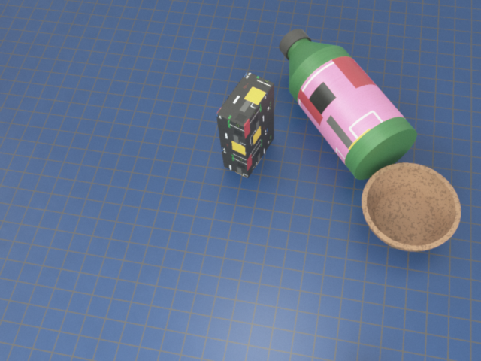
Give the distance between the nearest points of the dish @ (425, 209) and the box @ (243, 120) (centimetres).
about 10.1 cm

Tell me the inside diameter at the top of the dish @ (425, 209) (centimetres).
about 7.4 cm

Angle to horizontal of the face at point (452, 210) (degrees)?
about 71 deg

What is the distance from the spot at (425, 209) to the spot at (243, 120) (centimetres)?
about 18.3 cm

